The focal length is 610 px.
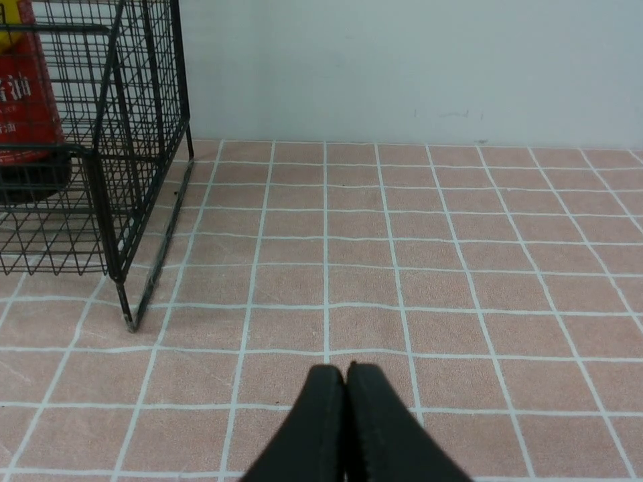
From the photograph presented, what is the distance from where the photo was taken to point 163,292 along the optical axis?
1.301 feet

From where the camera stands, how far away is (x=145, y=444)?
0.977 feet

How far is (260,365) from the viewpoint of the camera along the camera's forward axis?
0.342 meters

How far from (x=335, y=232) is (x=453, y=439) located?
0.645 ft

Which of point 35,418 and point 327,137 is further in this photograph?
point 327,137

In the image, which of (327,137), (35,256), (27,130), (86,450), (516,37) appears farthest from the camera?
(327,137)

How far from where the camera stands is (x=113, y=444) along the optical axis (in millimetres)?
297

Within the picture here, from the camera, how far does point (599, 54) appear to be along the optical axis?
1.757 ft

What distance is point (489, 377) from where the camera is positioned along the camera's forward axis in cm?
33.6

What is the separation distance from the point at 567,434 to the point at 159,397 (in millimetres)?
211

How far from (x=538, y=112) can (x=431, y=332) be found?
30.0 cm

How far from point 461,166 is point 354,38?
0.148 m

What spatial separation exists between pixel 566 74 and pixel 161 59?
13.79 inches

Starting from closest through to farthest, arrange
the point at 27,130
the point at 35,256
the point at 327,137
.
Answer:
the point at 27,130, the point at 35,256, the point at 327,137

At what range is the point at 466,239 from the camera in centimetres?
45.2

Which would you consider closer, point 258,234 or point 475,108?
point 258,234

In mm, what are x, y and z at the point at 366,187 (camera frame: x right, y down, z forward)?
(38, -46, 518)

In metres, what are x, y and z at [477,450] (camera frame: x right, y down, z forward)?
(0.076, 0.103, 0.295)

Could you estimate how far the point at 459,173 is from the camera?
1.774ft

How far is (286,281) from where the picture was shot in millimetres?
408

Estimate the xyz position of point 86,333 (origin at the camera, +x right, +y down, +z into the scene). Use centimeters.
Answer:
(-13.9, 5.5, 36.2)

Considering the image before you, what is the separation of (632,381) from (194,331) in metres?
0.251

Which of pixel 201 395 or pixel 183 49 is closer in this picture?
pixel 201 395
